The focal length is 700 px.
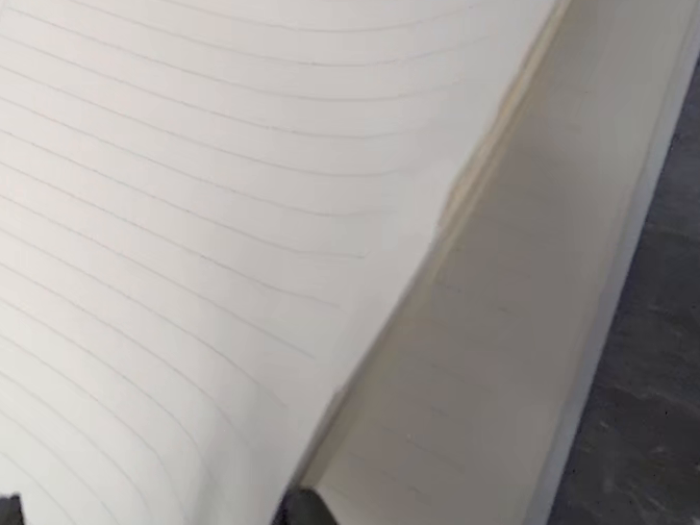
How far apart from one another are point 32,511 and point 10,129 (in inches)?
3.83

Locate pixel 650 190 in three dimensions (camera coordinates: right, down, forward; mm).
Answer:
(63, -16, 179)

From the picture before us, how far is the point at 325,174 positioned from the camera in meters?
0.177

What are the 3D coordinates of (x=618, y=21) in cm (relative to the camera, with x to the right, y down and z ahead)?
(6.0, -5.4, 18.2)

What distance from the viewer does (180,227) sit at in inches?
7.01

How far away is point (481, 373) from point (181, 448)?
0.072 meters

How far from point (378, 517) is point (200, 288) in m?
0.063

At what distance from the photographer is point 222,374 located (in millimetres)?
175

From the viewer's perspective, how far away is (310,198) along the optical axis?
177 mm

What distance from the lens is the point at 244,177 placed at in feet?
0.584

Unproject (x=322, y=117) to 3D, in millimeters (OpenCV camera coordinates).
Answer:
(-8, -34, 179)

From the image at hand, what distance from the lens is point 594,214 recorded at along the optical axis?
17.9cm

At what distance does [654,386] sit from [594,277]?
0.076 ft

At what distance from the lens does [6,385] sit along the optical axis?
0.178m

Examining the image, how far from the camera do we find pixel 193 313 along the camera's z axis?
176 millimetres

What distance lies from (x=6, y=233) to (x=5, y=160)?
2.0 centimetres

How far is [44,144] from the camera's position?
18.3cm

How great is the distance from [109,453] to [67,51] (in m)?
0.104
